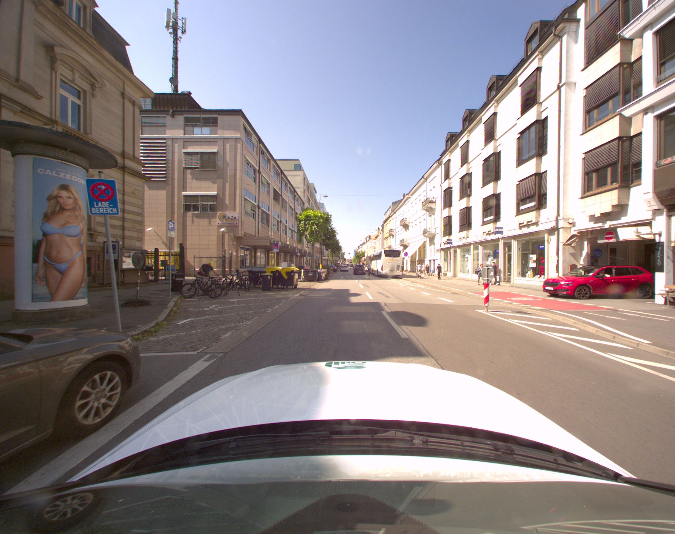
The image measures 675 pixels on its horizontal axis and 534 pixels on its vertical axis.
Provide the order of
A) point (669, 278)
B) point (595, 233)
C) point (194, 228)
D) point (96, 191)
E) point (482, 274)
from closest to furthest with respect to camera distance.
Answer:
point (96, 191) < point (669, 278) < point (595, 233) < point (482, 274) < point (194, 228)

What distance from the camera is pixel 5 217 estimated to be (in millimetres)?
8389

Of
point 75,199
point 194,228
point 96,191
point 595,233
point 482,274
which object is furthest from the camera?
point 194,228

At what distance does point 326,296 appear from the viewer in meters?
12.6

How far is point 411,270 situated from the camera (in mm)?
46817

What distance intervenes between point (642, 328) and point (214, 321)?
10714 mm

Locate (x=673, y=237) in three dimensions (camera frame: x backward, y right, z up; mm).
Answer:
(-9678, 12676, 1059)

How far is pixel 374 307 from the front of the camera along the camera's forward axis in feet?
29.0

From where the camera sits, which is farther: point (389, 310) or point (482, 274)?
point (482, 274)

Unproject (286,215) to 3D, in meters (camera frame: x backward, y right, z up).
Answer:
(-46.67, -10.34, 9.14)

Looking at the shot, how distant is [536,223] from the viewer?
16.0 meters

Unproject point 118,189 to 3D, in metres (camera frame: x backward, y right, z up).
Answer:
(-4.63, -4.10, 1.38)

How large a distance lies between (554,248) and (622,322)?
380 inches

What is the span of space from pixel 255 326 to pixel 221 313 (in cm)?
245

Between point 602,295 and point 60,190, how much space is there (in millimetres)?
20667

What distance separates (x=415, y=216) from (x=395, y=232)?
656 inches

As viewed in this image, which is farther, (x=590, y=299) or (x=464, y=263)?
(x=464, y=263)

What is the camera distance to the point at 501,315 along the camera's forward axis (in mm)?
7794

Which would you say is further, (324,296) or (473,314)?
(324,296)

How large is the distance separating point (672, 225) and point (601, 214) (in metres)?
2.57

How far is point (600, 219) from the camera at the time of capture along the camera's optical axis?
495 inches

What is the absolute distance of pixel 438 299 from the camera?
1130cm

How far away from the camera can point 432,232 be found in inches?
1336
